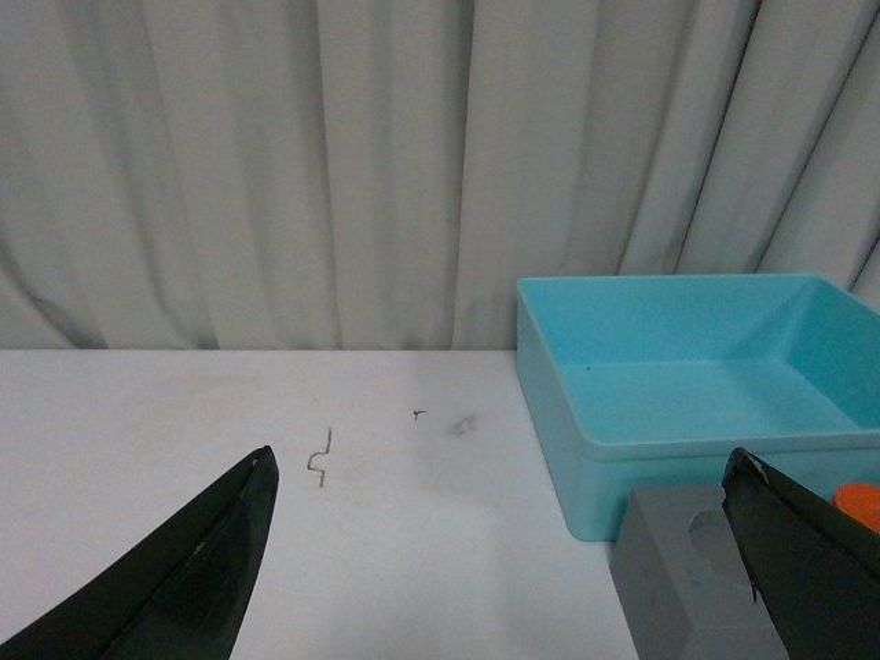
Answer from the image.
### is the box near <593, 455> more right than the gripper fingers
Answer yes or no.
yes

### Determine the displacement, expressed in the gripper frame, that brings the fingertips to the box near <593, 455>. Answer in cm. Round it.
You'd move 9 cm right, 17 cm down and 18 cm forward.

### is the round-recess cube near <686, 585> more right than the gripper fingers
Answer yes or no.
yes

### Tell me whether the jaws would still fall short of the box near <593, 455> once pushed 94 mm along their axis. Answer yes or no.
yes

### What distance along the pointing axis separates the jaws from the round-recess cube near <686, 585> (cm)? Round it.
10 cm or so.

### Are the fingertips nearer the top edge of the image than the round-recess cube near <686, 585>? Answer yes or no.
Yes.

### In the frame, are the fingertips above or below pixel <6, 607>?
In the frame, the fingertips are above pixel <6, 607>.

